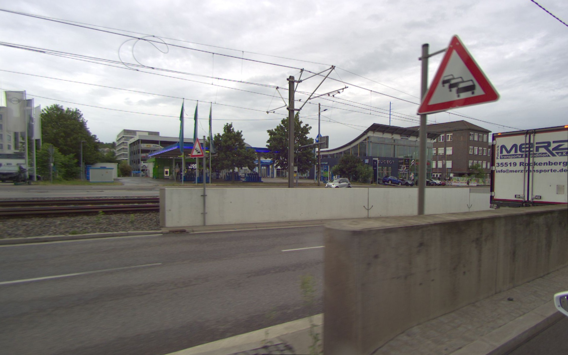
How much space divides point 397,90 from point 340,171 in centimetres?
5535

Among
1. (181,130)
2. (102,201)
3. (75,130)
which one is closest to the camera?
(102,201)

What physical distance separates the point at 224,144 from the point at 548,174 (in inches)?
1252

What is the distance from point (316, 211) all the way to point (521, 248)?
1011 centimetres

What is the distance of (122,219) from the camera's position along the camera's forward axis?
9973 mm

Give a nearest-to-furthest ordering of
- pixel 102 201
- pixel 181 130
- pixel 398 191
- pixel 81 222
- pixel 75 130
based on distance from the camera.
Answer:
1. pixel 81 222
2. pixel 102 201
3. pixel 398 191
4. pixel 181 130
5. pixel 75 130

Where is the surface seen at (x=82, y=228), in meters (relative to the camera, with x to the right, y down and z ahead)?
(-6.10, 1.40, 8.70)

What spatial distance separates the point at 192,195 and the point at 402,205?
481 inches

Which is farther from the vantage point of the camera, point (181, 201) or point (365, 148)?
point (365, 148)

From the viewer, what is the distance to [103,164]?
48.2 meters

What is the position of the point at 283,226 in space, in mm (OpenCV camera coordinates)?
(-88, 1728, 11153)

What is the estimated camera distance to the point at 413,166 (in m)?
68.5

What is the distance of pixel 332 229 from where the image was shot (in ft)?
34.7

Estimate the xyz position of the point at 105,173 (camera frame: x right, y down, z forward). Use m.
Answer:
(-25.91, -0.86, 41.67)

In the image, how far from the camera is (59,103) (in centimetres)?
4875

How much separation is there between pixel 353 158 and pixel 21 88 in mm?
49228

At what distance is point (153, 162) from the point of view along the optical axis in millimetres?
65555

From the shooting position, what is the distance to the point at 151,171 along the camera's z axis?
6966 centimetres

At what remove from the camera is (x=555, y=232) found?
4768 mm

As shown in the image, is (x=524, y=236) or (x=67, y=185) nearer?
(x=524, y=236)

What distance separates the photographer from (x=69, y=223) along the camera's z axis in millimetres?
9070

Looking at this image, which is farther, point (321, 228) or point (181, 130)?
point (181, 130)

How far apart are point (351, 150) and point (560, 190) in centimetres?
4911
